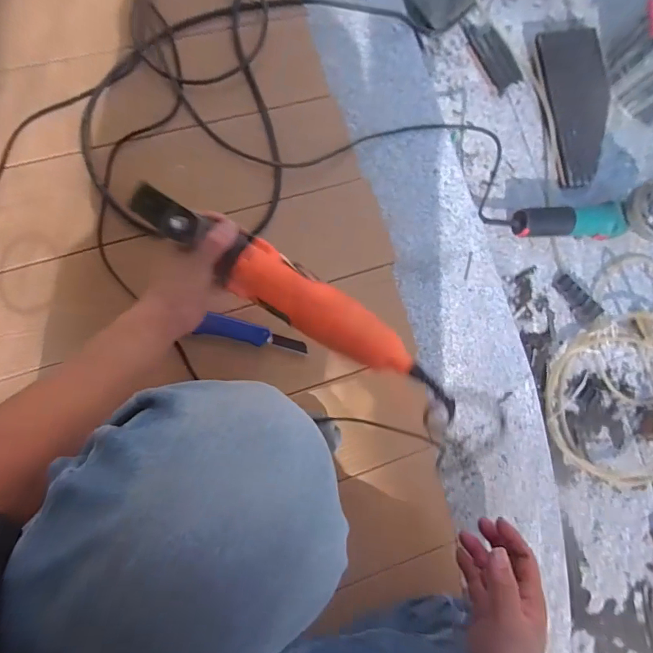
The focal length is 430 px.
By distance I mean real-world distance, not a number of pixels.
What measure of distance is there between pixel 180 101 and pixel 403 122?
0.385 metres

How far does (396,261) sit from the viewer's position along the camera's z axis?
0.731 metres

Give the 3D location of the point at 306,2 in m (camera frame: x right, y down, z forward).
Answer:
(-0.035, -0.572, 0.758)

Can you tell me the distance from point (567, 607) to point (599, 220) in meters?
0.705

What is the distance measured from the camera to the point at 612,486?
0.837m

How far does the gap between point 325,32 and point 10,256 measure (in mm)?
644

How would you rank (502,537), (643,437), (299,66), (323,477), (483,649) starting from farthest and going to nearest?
(643,437) → (299,66) → (502,537) → (483,649) → (323,477)

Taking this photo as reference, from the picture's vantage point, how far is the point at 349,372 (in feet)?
2.233

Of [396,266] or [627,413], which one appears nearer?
[396,266]

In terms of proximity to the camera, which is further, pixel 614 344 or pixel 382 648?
pixel 614 344

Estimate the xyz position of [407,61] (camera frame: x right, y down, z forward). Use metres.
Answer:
(0.149, -0.487, 0.788)

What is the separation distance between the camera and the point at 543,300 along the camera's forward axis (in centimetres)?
85.7

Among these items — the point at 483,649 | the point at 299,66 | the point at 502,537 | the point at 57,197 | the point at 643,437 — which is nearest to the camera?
the point at 483,649

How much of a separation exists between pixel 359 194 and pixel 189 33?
37.7 centimetres

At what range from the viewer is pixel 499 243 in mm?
864

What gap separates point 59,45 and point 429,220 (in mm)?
661

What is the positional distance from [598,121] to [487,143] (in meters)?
0.247

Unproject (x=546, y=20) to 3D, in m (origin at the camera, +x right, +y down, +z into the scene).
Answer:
(0.492, -0.685, 0.958)

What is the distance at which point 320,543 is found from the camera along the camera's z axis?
0.597ft

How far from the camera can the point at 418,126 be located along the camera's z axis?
78.5 cm

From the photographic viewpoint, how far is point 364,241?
0.696 meters

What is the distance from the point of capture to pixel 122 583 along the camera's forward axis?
0.551ft

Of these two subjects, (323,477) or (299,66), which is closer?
(323,477)
